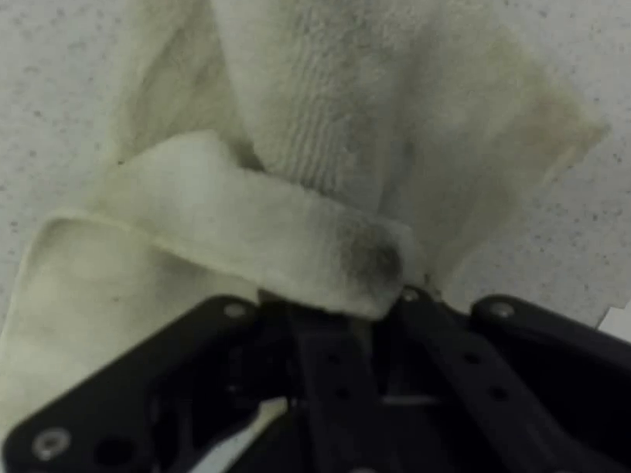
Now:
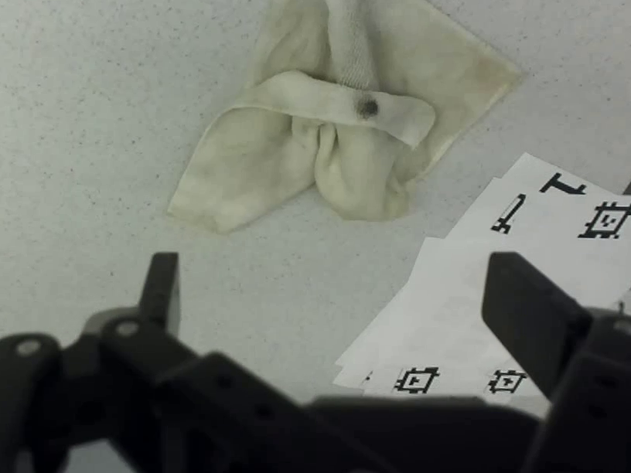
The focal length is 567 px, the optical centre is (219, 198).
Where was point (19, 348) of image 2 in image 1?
on the gripper
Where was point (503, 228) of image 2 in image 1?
out of view
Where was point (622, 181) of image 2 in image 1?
out of view
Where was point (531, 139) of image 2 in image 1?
out of view
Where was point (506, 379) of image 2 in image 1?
out of view
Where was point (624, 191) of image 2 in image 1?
out of view
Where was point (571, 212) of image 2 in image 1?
out of view
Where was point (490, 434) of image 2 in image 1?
on the gripper
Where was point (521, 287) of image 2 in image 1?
on the gripper
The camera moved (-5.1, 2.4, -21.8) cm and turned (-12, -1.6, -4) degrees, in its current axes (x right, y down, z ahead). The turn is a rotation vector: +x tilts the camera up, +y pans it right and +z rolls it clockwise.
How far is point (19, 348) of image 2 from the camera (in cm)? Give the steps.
Match in image 1: it moves with the camera, so can't triangulate
Depth ≈ 10.6 cm
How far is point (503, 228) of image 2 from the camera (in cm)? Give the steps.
Match in image 1: out of view, so can't triangulate
Depth ≈ 49.8 cm
